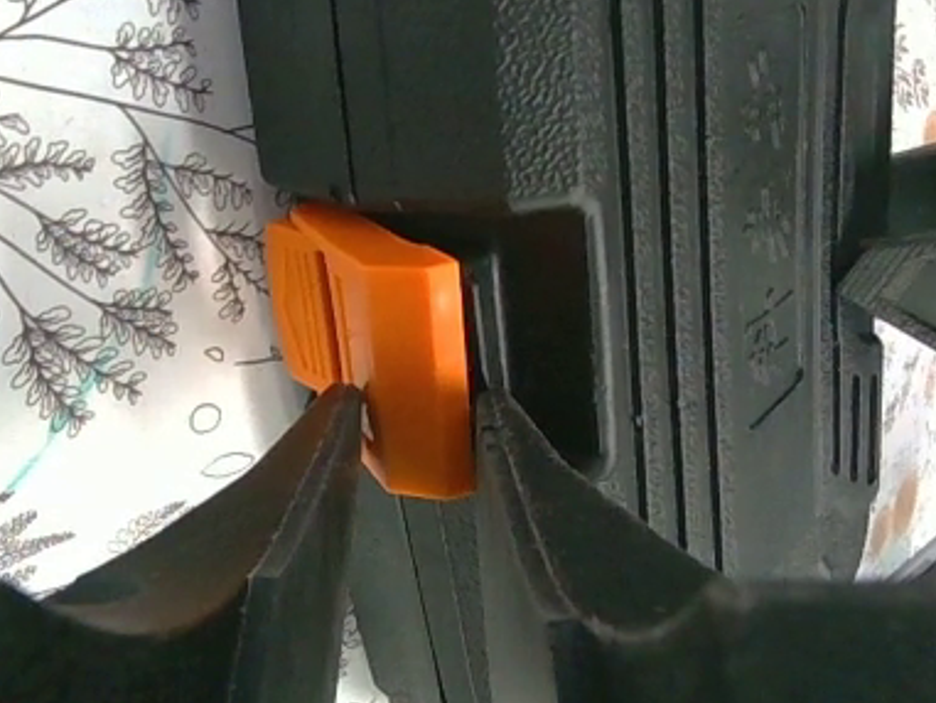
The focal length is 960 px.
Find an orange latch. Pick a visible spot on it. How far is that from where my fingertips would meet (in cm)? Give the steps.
Where the fingertips would meet: pixel (412, 405), depth ~ 14.9 cm
Orange latch: pixel (367, 298), depth ~ 13.8 cm
Forward = object depth - fingertip depth = 13.8 - 14.9 = -1.1 cm
Right of the fingertips ~ -0.6 cm
Down from the fingertips ~ -1.7 cm
Straight-line distance = sqrt(forward**2 + right**2 + down**2) = sqrt((-1.1)**2 + (-0.6)**2 + (-1.7)**2) = 2.1 cm
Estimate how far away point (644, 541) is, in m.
0.086
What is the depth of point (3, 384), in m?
0.144
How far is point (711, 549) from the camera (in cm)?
17.9
